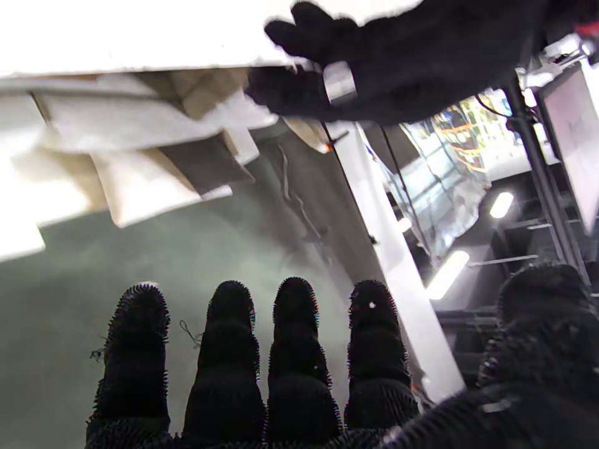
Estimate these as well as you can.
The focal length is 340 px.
Question: Can you tell how far the point at x=501, y=225 is from the camera, in mm? Answer in JSON.
Answer: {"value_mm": 4697}

Question: Out of the point at x=565, y=136 and the point at x=80, y=52, which one is the farther away? Answer in JSON.
Answer: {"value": "point at x=565, y=136"}

Question: am i right that the point at x=52, y=32 is further from camera than the point at x=243, y=278
Answer in JSON.
Answer: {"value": false}

Question: Determine whether the point at x=246, y=264 is located at a distance greater than 1000 mm from the camera. Answer in JSON.
Answer: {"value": false}

Question: quick q: the point at x=417, y=78 under 120 mm from the cam? Answer in JSON.
Answer: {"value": false}

